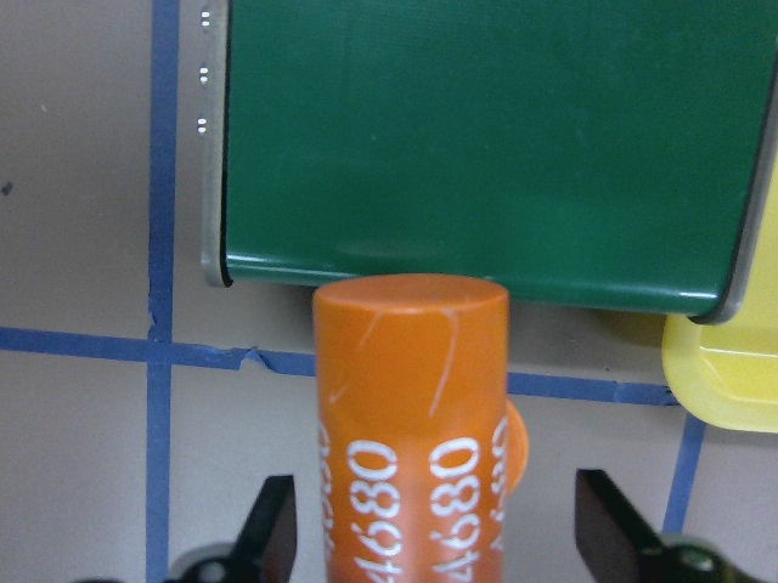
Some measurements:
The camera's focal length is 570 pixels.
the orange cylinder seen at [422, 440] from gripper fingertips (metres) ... 0.050
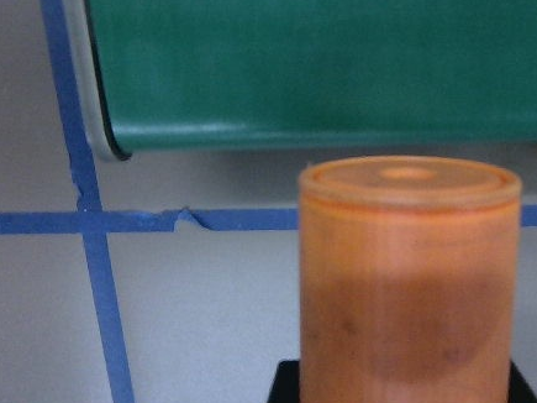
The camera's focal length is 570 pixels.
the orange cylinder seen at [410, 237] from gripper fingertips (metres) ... 0.065
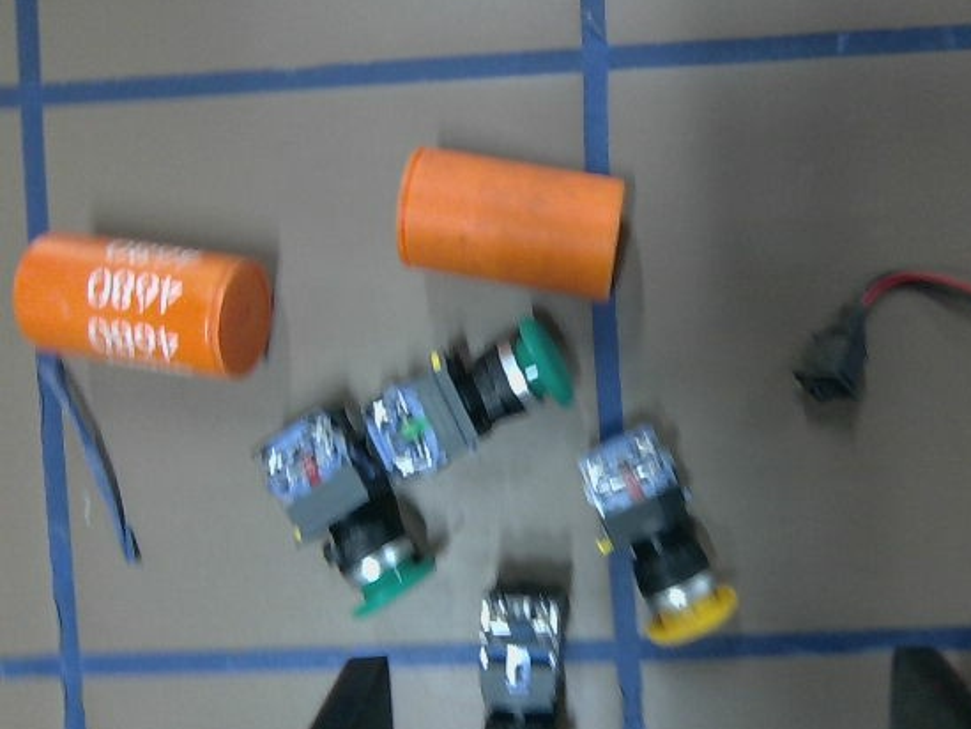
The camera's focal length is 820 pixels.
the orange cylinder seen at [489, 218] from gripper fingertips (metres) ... 0.185
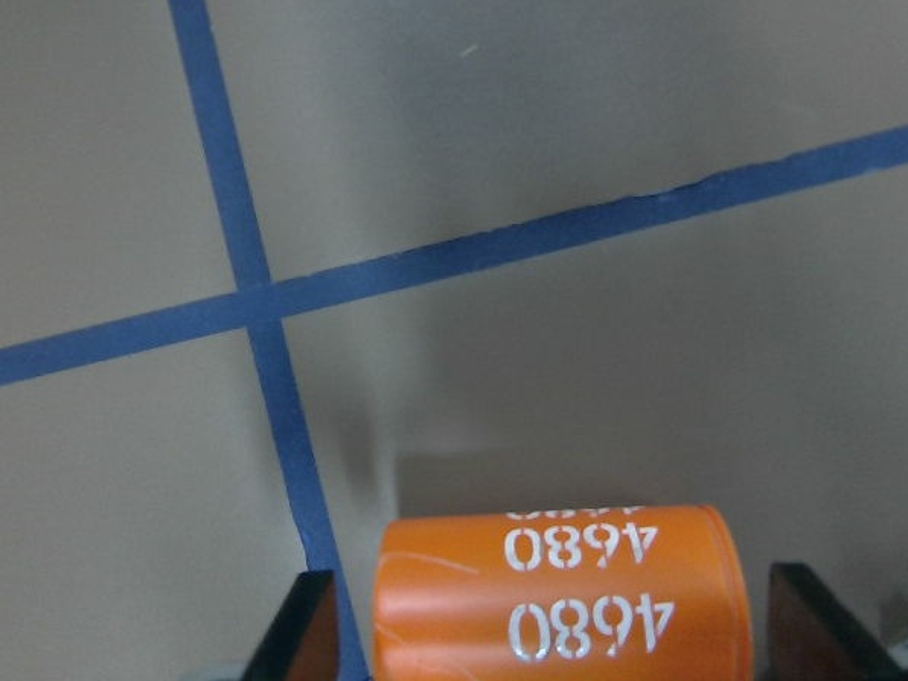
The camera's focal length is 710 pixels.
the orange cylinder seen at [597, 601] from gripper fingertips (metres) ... 0.014
